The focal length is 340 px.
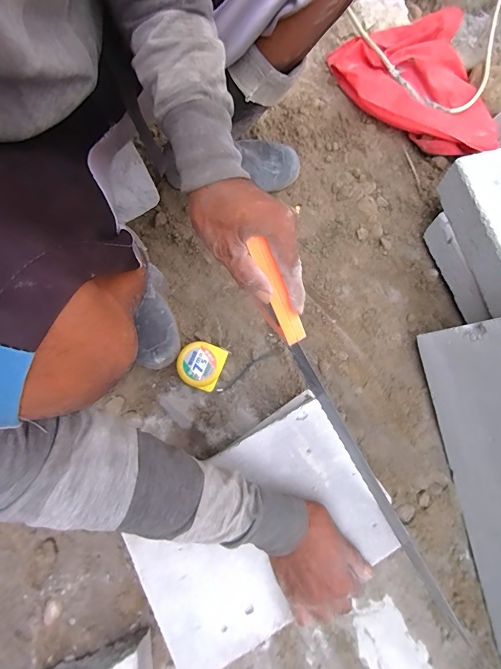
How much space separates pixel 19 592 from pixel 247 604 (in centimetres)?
40.2

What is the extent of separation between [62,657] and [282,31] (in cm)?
88.4

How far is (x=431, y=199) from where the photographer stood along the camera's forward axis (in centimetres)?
66.7

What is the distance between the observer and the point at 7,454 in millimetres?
217

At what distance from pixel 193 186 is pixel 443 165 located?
1.987 ft

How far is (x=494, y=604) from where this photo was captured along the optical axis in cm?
52.6

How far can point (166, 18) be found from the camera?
263 mm

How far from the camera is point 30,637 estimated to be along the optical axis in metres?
0.513

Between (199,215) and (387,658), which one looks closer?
(199,215)

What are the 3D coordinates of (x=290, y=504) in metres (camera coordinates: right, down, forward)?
(0.043, 0.182, 0.365)

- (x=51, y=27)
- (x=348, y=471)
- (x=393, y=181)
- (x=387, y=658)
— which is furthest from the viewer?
(x=393, y=181)

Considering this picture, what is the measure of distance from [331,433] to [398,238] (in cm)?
44.0

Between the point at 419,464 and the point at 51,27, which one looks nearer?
the point at 51,27

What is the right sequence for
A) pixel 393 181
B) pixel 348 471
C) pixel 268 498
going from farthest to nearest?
1. pixel 393 181
2. pixel 348 471
3. pixel 268 498

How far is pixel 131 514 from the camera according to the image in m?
0.274

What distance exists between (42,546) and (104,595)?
12.3 cm

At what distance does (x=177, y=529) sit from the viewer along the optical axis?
30.5 centimetres

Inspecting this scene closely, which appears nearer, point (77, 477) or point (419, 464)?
point (77, 477)

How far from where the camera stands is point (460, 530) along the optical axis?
1.788ft

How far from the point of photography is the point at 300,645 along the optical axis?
50.4cm

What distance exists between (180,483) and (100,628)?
40.7 cm

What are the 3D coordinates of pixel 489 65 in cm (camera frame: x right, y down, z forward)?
(51.7, -58.0, 73.7)

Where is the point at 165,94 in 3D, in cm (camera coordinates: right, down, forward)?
(-6.9, -19.5, 27.7)
